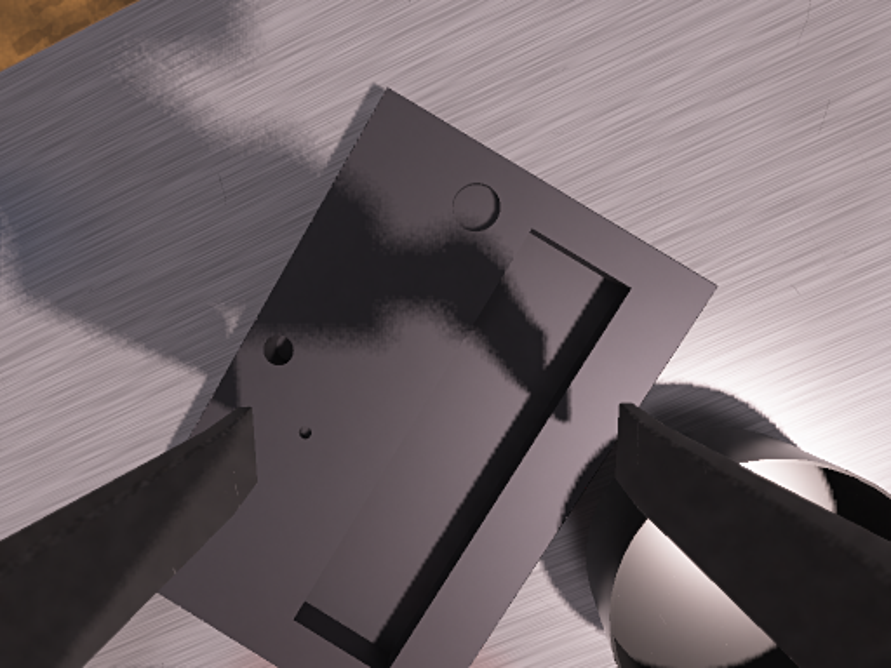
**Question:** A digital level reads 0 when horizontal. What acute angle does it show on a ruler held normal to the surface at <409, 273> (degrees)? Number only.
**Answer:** 90

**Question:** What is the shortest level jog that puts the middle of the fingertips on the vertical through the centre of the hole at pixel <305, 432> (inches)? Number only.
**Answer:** 2.0

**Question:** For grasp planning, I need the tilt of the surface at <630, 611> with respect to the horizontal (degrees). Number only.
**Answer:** 0

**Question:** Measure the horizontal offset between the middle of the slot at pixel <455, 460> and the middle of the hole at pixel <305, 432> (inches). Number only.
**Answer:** 2.2

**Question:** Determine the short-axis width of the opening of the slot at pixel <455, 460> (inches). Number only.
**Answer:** 1.6

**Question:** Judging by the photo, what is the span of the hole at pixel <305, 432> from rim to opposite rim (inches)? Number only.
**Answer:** 0.2

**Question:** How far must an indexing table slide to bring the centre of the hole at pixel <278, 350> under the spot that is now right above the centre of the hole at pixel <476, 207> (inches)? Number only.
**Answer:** 3.4

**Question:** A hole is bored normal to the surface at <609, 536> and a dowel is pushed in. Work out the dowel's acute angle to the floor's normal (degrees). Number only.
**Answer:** 89

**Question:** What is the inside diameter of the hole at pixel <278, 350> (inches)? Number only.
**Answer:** 0.4

